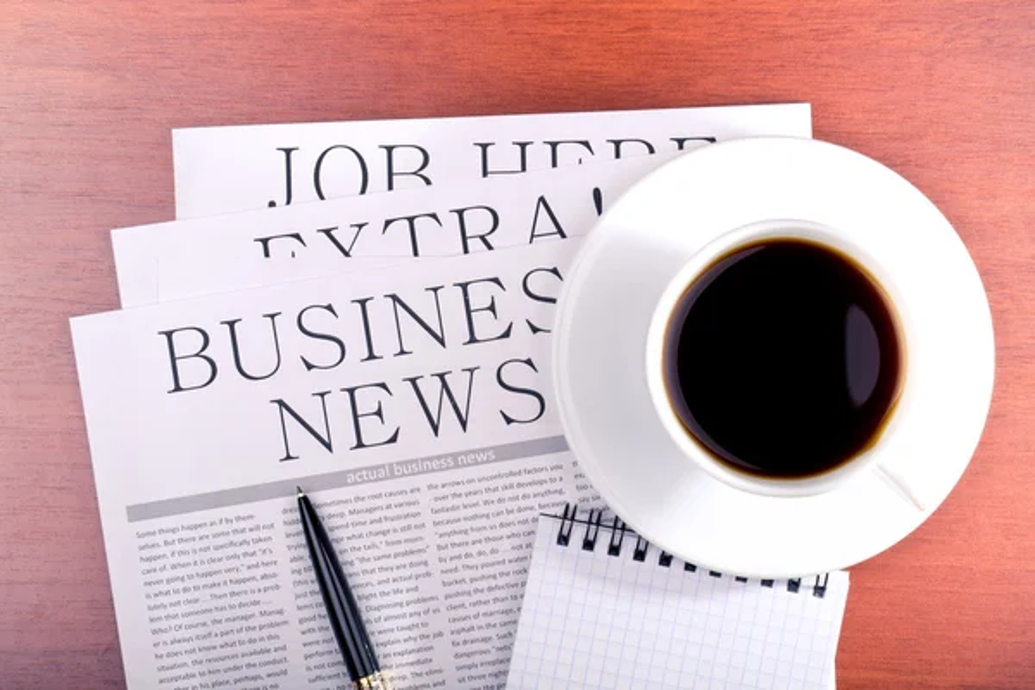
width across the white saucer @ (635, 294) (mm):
141
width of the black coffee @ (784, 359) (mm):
76
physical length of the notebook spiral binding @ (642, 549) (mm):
97
